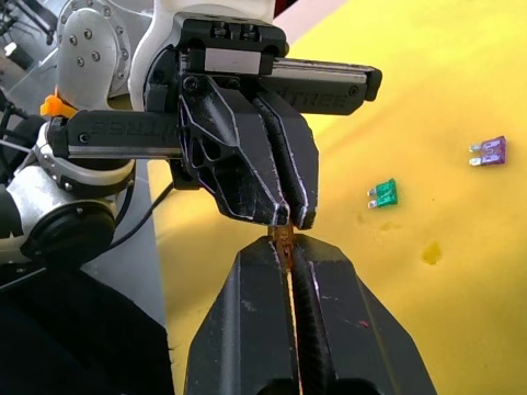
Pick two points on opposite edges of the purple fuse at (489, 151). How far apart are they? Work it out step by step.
Real size ≈ 2.0 cm
Edge pixels: (470, 153), (505, 150)
Size in pixels = √((505 - 470)² + (153 - 150)²) = 35 px
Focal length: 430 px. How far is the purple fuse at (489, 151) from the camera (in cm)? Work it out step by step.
Distance from the camera = focal length · real size / size in pixels = 430 · 2.0 / 35 = 24.6 cm
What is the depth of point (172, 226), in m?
0.413
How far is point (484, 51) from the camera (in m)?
0.302
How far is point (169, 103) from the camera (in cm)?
15.8
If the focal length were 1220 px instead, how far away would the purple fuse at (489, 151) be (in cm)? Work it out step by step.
Distance from the camera = focal length · real size / size in pixels = 1220 · 2.0 / 35 = 69.7 cm
